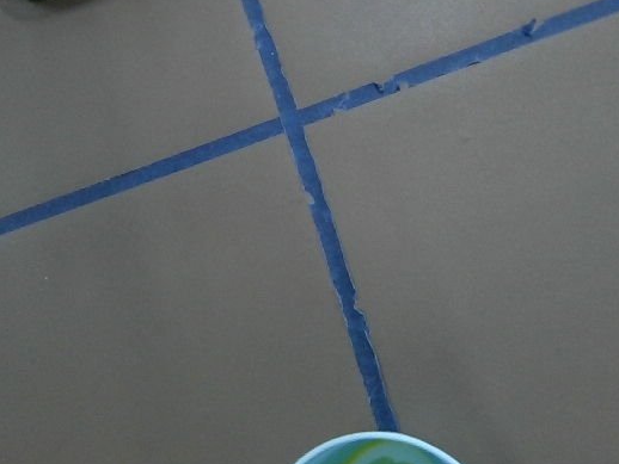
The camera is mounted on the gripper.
[request] Is the camera more than 54 centimeters away from point (161, 54)?
[reply] No.
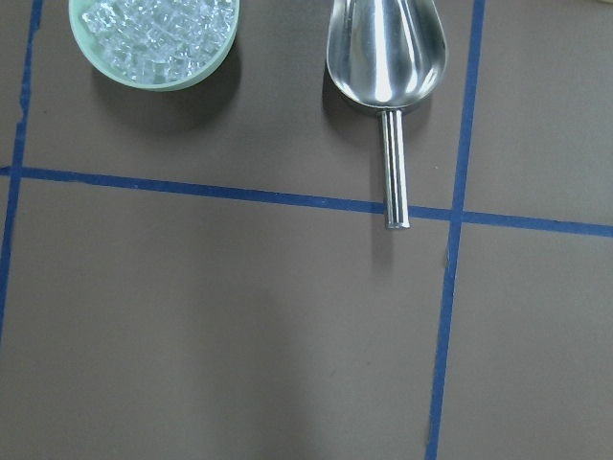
[request] Is the camera more than 50 centimeters away from point (251, 148)?
[reply] No.
